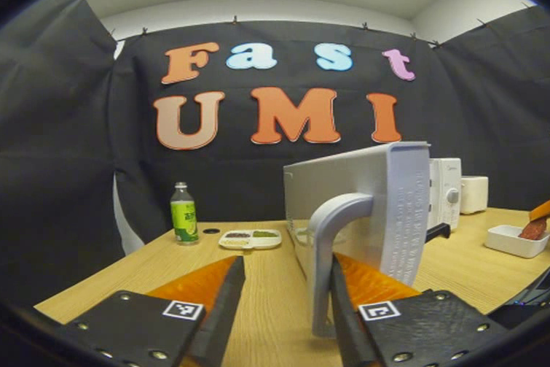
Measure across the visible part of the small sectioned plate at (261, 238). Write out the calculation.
True span ≈ 17.2 cm
Edges: (219, 238), (281, 238)
Span in pixels = 281 − 219 = 62 px
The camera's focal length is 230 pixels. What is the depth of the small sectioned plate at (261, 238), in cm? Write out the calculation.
Distance from the camera = focal length × true span / span in pixels = 230 × 17.2 / 62 = 63.8 cm
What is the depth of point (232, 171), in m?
0.991
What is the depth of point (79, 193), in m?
0.674
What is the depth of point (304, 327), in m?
0.221
